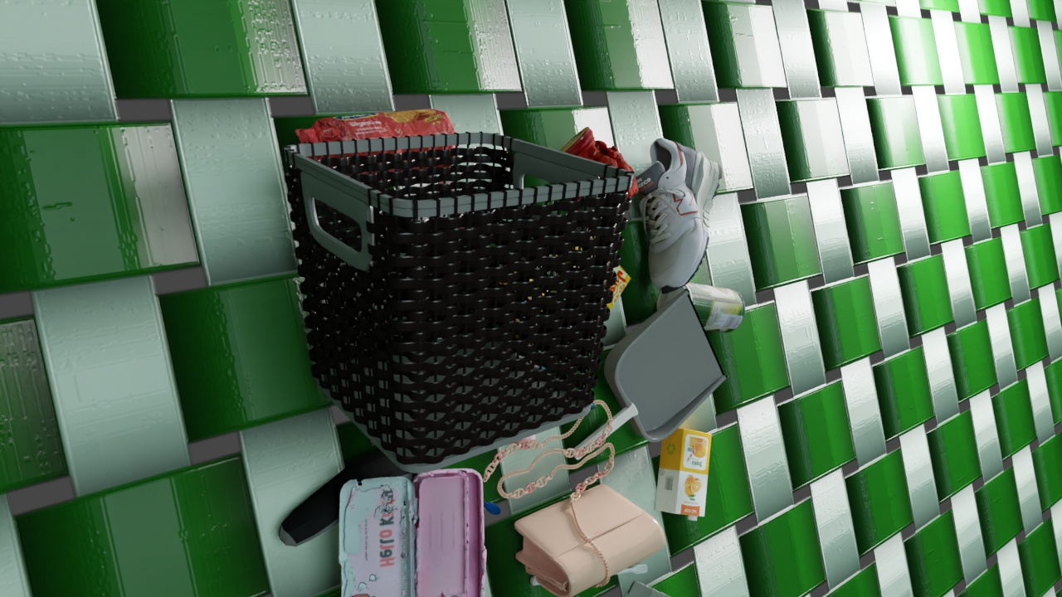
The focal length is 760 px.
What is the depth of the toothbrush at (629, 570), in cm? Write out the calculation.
Edges: (529, 581), (648, 568)
True size across the view ≈ 15.4 cm
Apparent size = sqrt((648 - 529)^2 + (581 - 568)^2) = 120 px
Depth = focal length * true size / apparent size = 760 * 15.4 / 120 = 97.5 cm
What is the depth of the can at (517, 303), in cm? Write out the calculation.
Edges: (519, 258), (519, 340)
True size across the view ≈ 10.1 cm
Apparent size = 340 - 258 = 82 px
Depth = focal length * true size / apparent size = 760 * 10.1 / 82 = 93.6 cm
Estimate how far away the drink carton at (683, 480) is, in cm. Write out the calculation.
Edges: (687, 428), (679, 515)
True size across the view ≈ 12.3 cm
Apparent size = sqrt((687 - 679)^2 + (515 - 428)^2) = 87 px
Depth = focal length * true size / apparent size = 760 * 12.3 / 87 = 107.4 cm
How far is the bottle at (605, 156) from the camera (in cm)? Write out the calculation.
Edges: (568, 141), (638, 190)
True size across the view ≈ 11.2 cm
Apparent size = sqrt((638 - 568)^2 + (190 - 141)^2) = 85 px
Depth = focal length * true size / apparent size = 760 * 11.2 / 85 = 100.1 cm
